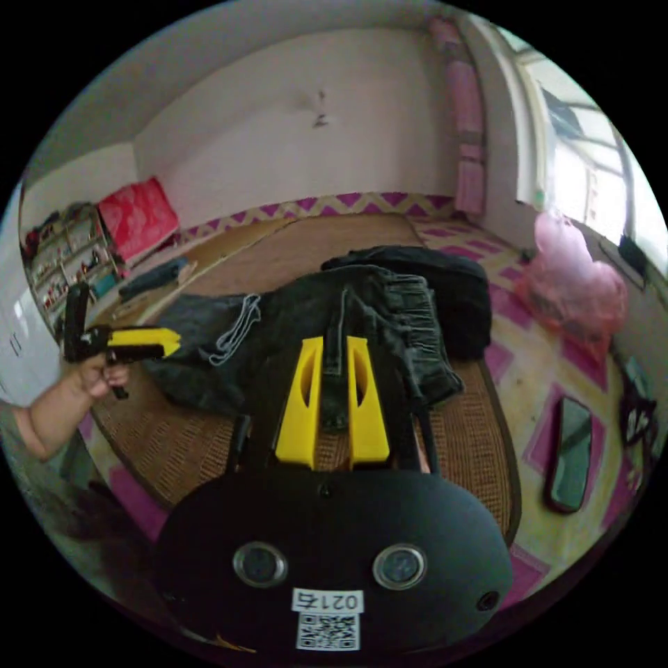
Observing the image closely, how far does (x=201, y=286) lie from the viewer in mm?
639

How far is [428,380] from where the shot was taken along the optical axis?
0.753ft

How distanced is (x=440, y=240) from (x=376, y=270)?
74.2 centimetres

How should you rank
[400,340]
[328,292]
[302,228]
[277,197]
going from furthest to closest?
[277,197] > [302,228] > [328,292] > [400,340]

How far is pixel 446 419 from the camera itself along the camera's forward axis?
219mm

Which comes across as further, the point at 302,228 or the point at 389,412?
the point at 302,228

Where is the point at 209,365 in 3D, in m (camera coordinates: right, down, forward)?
(-0.219, 0.045, 0.301)

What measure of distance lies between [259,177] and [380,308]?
6.772 feet

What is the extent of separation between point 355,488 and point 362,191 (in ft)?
6.329

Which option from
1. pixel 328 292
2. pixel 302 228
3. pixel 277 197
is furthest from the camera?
pixel 277 197

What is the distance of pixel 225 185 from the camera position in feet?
4.961

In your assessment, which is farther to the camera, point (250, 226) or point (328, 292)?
point (250, 226)

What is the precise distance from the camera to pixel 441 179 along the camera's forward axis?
1196 millimetres

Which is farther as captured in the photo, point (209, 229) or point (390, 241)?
point (209, 229)

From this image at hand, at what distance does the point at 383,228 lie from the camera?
100.3 cm

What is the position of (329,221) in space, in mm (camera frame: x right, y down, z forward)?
(-45, -845, 1267)

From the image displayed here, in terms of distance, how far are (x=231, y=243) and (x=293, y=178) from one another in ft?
3.077

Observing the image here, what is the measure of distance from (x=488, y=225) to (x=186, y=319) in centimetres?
179.1

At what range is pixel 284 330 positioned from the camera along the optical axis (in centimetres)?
33.9

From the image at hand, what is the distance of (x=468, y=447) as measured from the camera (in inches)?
7.37

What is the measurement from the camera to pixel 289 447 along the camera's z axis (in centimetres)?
6.1

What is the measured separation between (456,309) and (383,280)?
0.434 ft

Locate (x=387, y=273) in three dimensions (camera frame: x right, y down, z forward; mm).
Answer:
(91, -116, 326)
